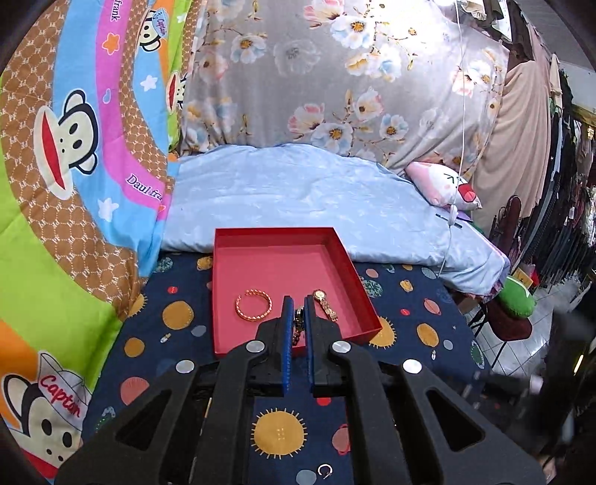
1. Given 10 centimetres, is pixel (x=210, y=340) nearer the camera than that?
No.
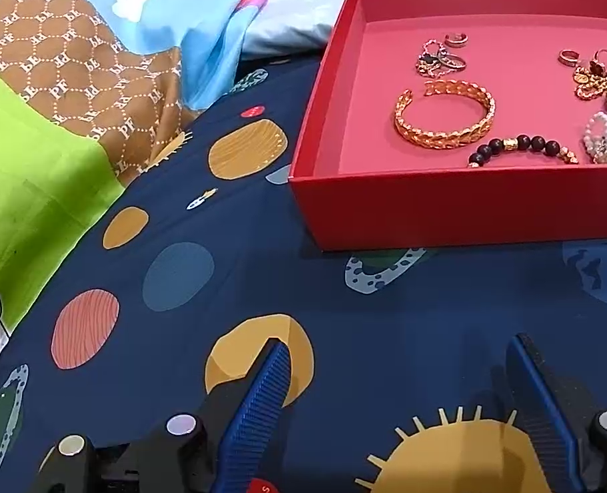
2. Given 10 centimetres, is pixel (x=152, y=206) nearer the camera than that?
No.
